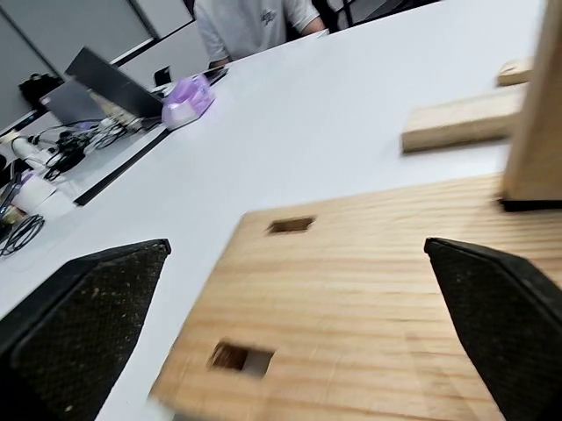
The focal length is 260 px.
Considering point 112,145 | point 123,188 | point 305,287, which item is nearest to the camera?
point 305,287

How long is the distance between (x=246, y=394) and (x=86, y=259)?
9.2 cm

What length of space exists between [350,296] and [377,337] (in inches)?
0.94

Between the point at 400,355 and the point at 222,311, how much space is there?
10.2 cm

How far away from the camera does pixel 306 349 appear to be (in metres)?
0.125

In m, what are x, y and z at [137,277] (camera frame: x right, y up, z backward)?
(-0.045, -0.015, -0.079)

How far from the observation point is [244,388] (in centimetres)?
12.3

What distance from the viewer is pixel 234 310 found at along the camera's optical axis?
0.525ft

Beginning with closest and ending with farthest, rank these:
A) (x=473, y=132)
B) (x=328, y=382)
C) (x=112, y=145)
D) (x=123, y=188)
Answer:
(x=328, y=382) < (x=473, y=132) < (x=123, y=188) < (x=112, y=145)

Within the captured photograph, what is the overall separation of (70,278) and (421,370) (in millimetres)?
116

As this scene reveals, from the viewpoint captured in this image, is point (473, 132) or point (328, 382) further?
point (473, 132)

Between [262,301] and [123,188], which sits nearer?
[262,301]

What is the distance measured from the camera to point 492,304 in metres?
0.065

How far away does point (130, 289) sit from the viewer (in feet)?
0.248

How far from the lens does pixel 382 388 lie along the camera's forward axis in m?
0.103

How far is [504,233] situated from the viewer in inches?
5.07

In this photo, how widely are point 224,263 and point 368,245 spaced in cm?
10.4

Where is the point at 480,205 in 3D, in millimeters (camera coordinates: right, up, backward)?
(104, 12, -145)

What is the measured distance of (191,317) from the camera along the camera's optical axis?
171mm

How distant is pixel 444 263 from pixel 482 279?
0.058 ft

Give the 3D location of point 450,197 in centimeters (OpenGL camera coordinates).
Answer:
(9.4, 1.8, -15.7)

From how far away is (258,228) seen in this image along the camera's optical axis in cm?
21.0

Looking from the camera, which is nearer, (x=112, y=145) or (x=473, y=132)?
(x=473, y=132)
